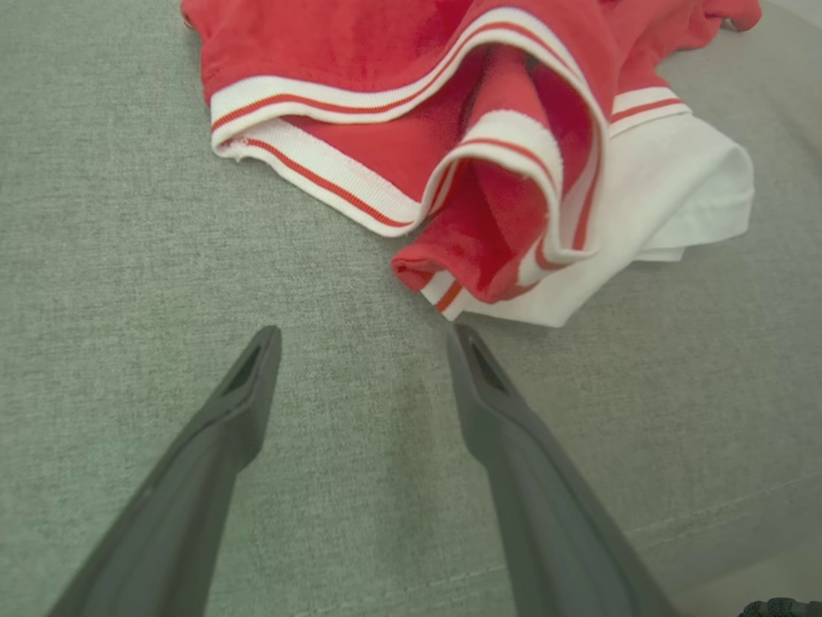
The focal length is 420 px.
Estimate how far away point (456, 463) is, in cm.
12.6
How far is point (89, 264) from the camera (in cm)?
12.8
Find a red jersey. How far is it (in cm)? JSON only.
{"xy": [360, 52], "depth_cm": 16.9}
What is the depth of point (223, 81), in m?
0.146
